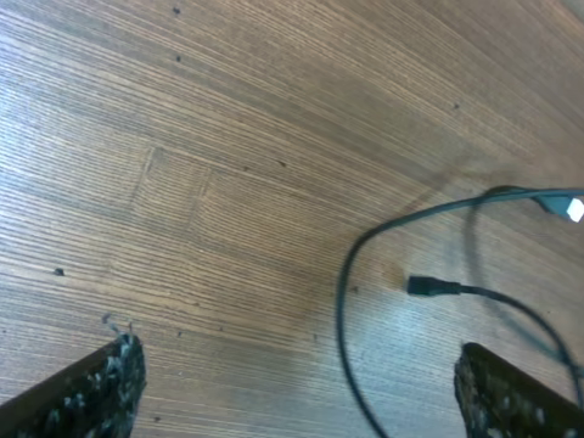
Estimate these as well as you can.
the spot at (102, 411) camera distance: 8 centimetres
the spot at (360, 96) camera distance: 30 centimetres
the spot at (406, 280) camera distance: 31 centimetres
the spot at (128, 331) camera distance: 24 centimetres
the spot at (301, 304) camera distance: 28 centimetres
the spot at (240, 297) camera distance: 27 centimetres
